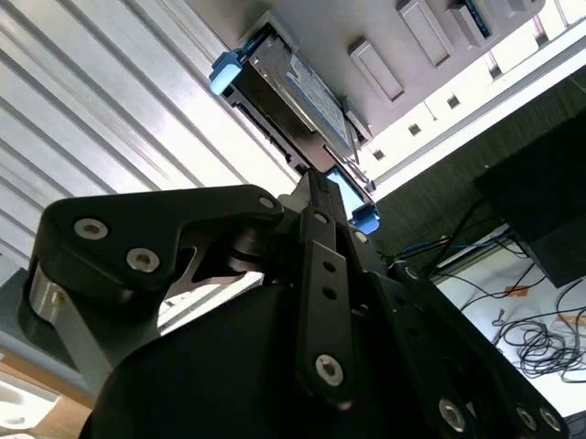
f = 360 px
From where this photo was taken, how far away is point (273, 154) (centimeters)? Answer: About 34.6 centimeters.
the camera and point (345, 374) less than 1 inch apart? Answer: No.
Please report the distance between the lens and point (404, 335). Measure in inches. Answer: About 3.1 inches.
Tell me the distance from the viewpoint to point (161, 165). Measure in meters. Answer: About 0.356 meters.
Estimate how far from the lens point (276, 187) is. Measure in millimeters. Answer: About 365 millimeters.
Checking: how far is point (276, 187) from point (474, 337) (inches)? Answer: About 11.1 inches.
